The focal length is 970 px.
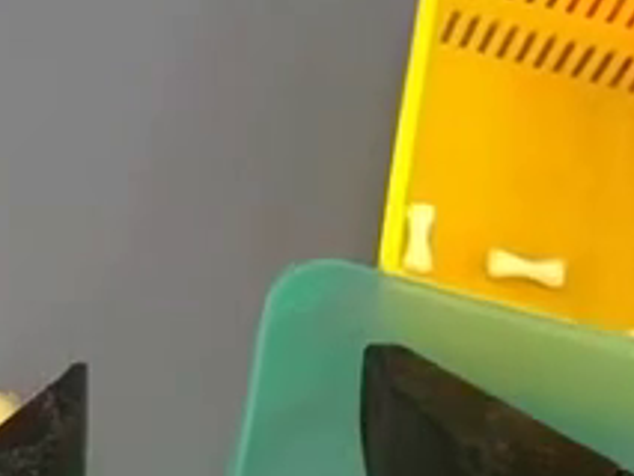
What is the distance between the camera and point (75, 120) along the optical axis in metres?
0.324

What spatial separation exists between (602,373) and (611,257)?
3.53 inches

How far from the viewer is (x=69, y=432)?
0.278ft

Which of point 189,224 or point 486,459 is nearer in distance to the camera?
point 486,459

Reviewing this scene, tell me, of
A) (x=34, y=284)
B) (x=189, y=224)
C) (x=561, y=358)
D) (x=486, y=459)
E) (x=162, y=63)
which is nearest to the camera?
(x=486, y=459)

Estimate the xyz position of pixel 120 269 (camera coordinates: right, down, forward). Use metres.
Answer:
(-0.062, 0.010, 0.300)

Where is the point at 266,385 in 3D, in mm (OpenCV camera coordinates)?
(-16, 43, 285)

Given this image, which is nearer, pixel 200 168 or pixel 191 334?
pixel 191 334

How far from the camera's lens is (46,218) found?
302mm

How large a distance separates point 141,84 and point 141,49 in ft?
0.054

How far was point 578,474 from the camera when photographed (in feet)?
0.259

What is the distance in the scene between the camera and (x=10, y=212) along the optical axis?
0.984 feet

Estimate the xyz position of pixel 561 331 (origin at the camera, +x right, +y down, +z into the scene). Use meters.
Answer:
(0.059, 0.023, 0.258)

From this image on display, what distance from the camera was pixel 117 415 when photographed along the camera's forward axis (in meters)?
0.277

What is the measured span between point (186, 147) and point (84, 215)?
45 millimetres

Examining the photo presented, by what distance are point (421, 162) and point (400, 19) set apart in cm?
6.9

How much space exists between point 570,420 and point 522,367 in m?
0.030

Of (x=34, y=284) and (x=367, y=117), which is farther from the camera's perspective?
(x=367, y=117)

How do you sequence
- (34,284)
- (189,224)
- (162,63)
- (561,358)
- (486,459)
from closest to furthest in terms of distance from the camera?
(486,459)
(561,358)
(34,284)
(189,224)
(162,63)

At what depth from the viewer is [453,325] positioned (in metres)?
0.259

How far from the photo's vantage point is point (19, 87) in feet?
1.067

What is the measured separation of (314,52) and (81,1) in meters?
0.089

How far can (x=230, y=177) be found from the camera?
1.080 feet
